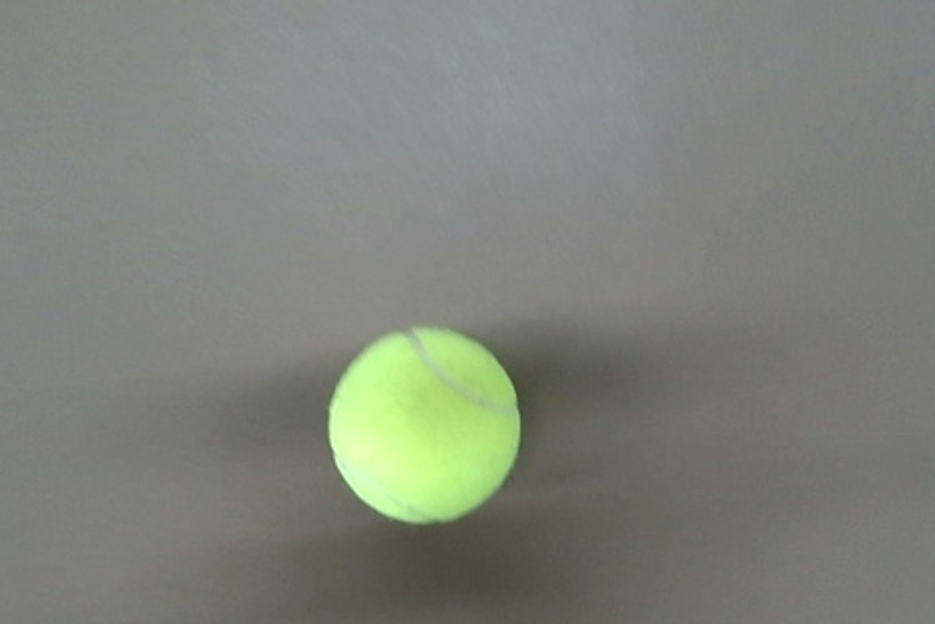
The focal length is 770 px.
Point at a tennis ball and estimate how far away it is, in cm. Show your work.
Location: (421, 418)
Edge pixels: (424, 328), (424, 523)
Apparent span = 523 - 328 = 195 px
Actual span ~ 6.7 cm
Distance = focal length * actual span / apparent span = 770 * 6.7 / 195 = 26.5 cm
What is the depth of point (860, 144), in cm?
27.4
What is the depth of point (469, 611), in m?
0.310
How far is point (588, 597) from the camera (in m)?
0.309
